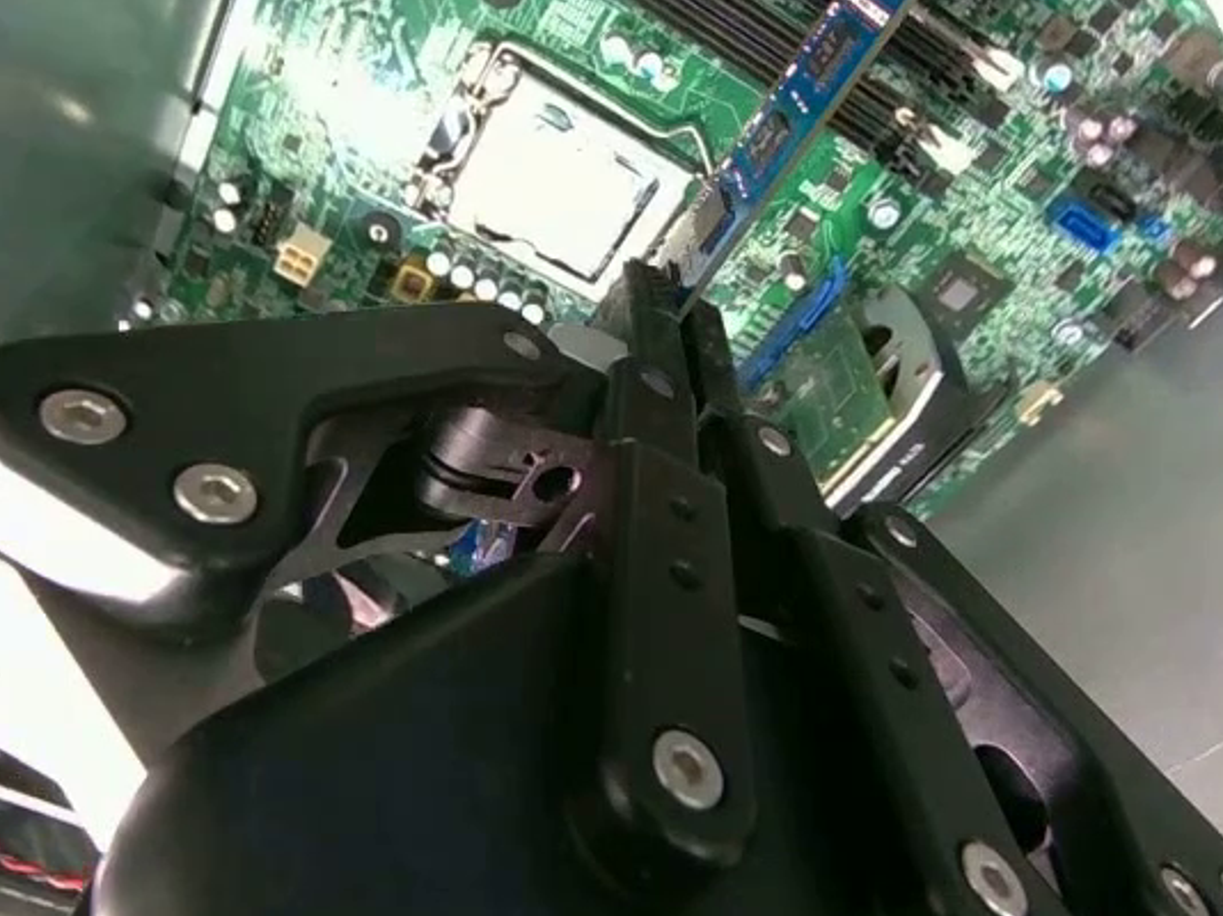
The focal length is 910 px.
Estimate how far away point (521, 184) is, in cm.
23.7
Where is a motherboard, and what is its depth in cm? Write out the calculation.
Position in the image: (516, 44)
Endpoints: (258, 10), (1212, 275)
Span in pixels = √((1212 - 258)² + (275 - 10)²) = 990 px
Physical span ≈ 25.0 cm
Depth = focal length · physical span / span in pixels = 910 · 25.0 / 990 = 23.0 cm
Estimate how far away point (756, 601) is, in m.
0.106
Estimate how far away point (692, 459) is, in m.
0.114
